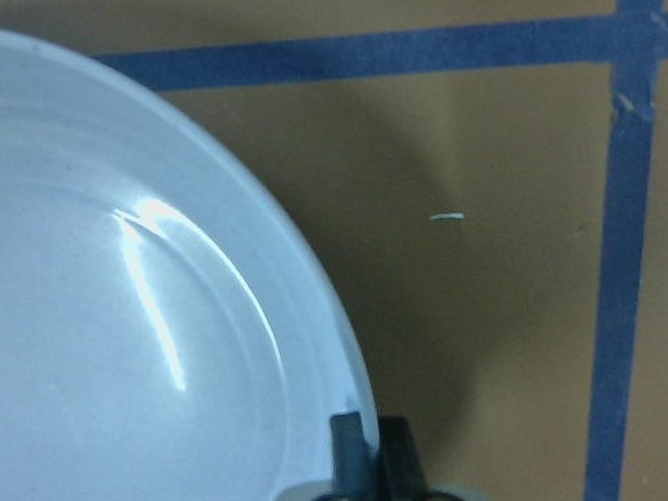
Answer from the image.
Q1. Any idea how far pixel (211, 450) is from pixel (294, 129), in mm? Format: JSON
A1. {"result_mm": 104}

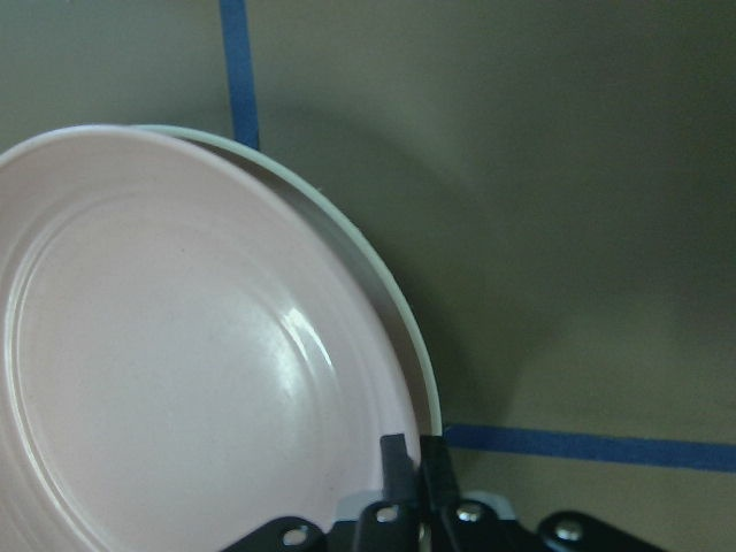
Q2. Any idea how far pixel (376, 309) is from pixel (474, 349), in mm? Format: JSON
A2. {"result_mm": 37}

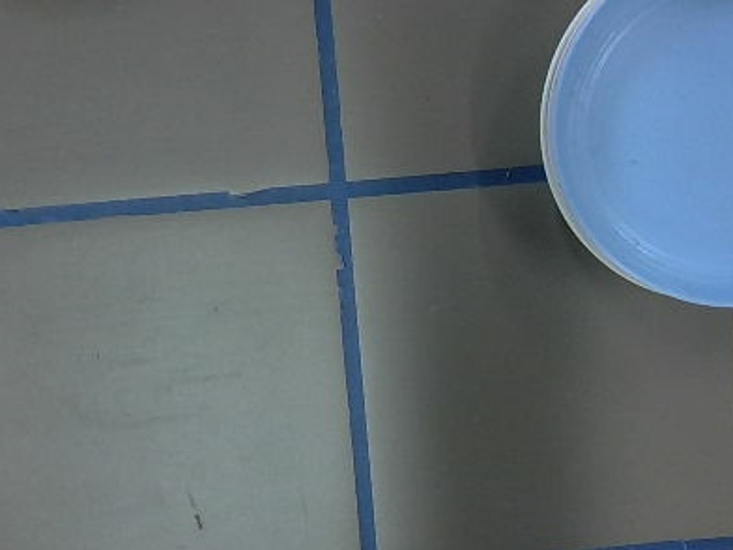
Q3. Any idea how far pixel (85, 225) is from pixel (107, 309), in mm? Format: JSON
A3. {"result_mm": 51}

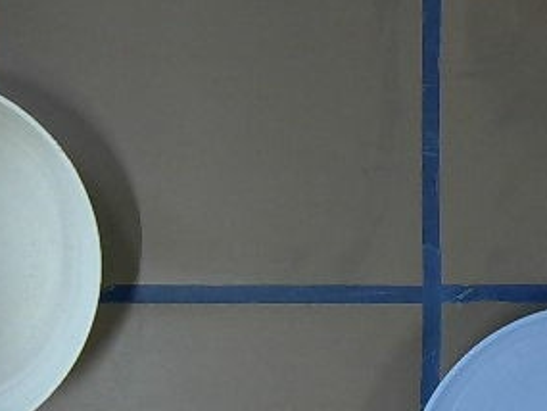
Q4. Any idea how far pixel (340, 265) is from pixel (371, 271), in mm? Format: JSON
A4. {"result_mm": 17}

